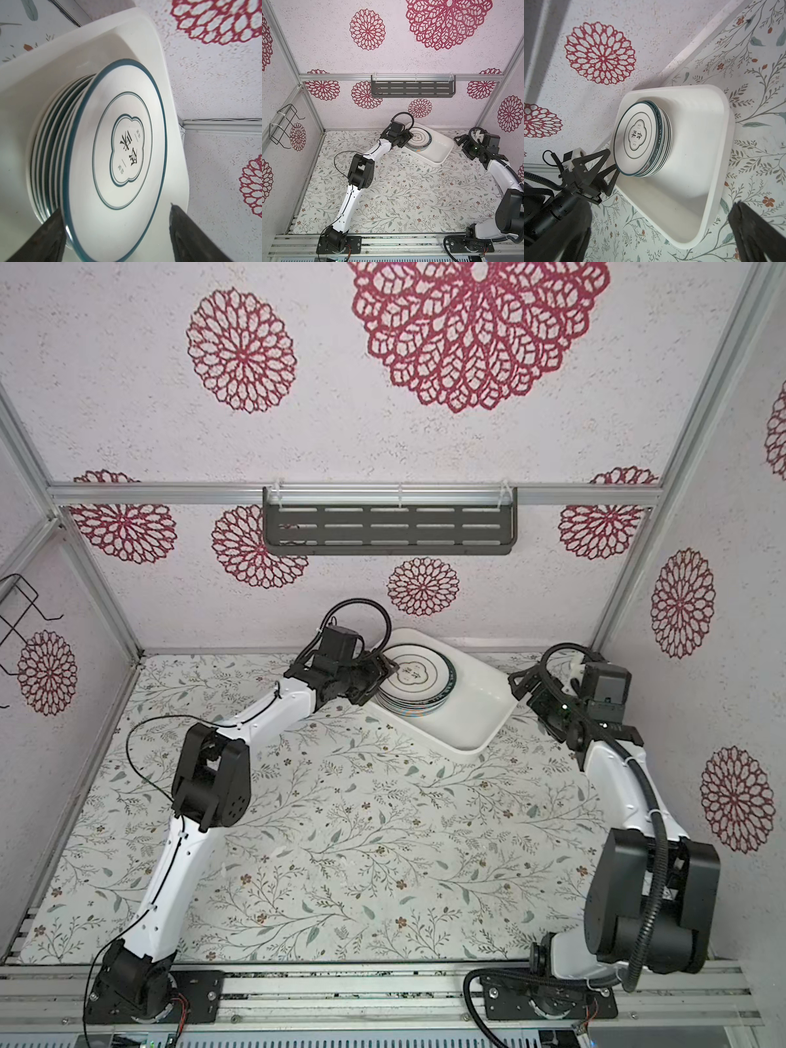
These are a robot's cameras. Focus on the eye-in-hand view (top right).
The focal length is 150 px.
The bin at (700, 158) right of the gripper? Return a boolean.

True

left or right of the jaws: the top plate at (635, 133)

Left

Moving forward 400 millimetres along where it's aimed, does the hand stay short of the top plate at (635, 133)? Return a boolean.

False

